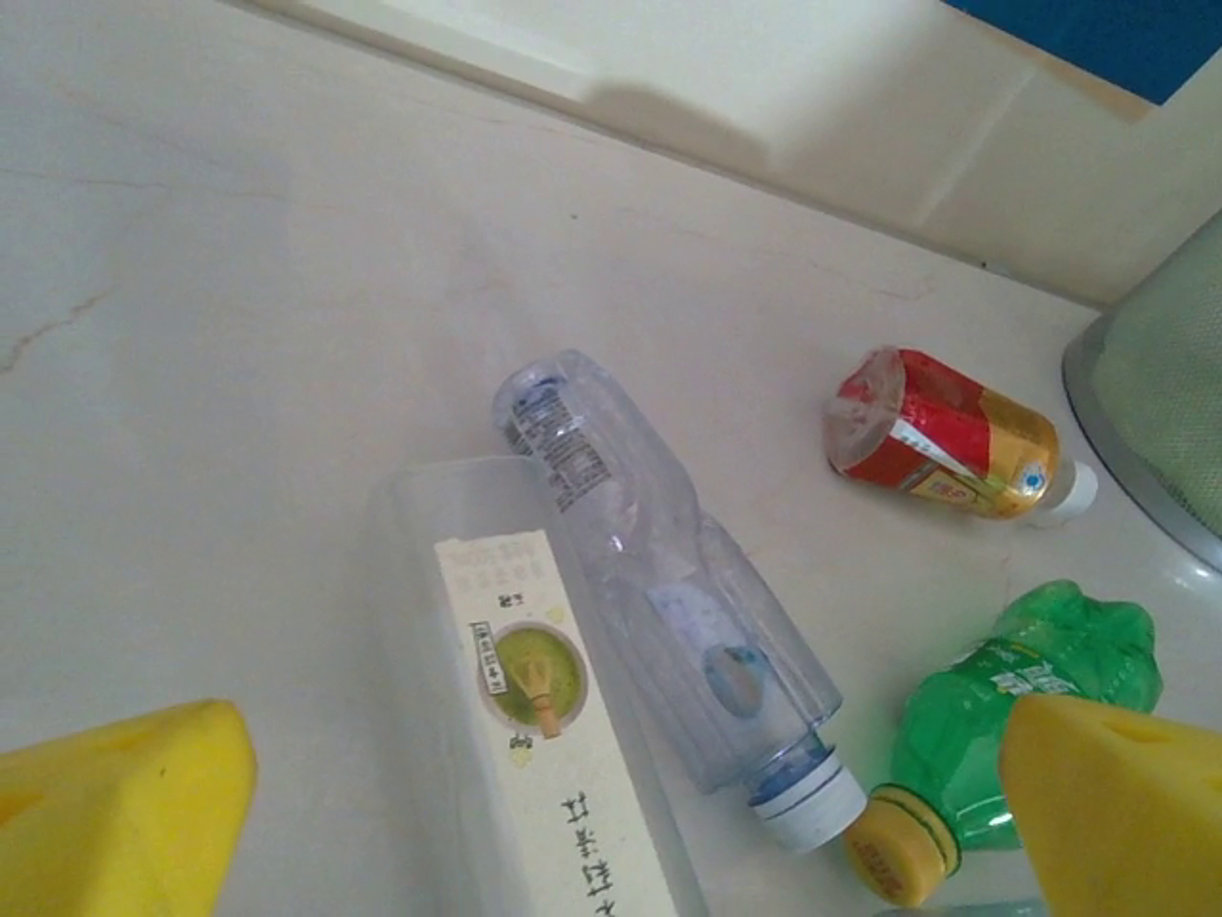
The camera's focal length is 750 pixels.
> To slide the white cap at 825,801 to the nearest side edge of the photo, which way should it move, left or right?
Right.
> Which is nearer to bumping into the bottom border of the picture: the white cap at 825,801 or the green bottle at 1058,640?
The white cap.
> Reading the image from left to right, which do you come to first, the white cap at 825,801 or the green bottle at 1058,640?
The white cap.
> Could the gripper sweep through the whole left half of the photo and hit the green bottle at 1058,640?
No.
